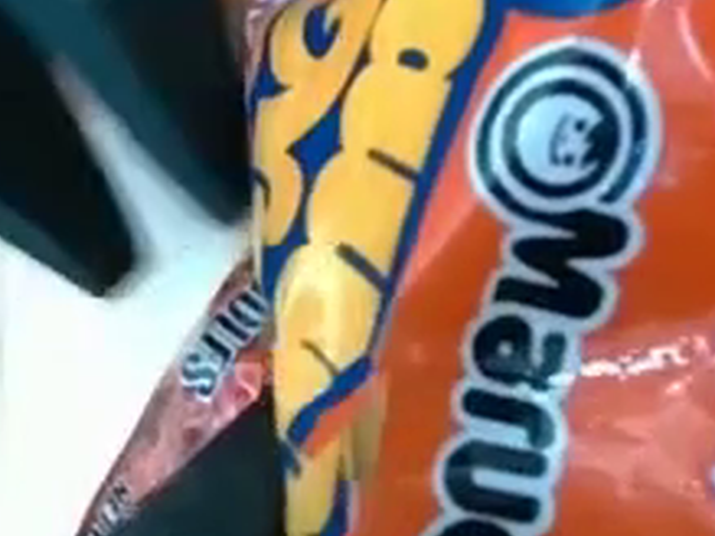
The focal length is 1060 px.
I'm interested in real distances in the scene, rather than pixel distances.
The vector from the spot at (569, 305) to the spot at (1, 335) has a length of 6.7 in.
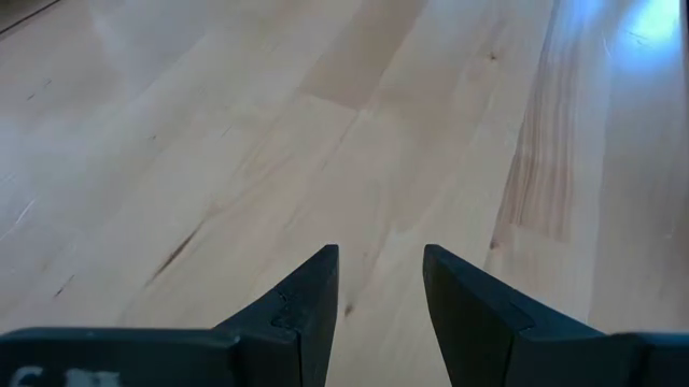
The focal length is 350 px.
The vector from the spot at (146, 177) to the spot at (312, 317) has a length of 6.8 in.
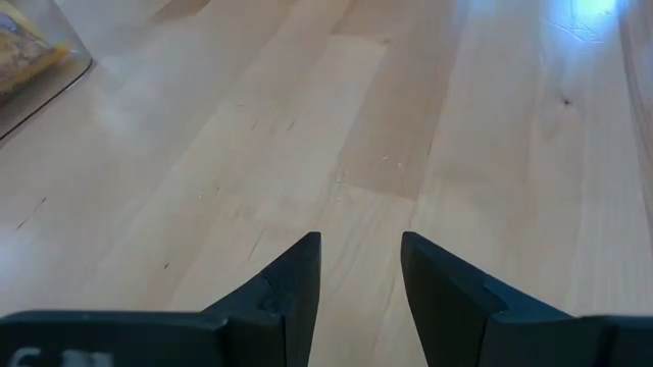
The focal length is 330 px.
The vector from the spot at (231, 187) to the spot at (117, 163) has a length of 3.3 in.
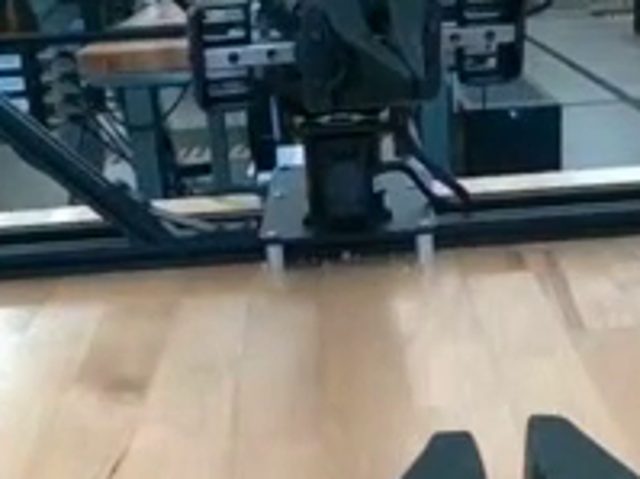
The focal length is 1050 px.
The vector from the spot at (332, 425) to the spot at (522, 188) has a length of 15.6 in.
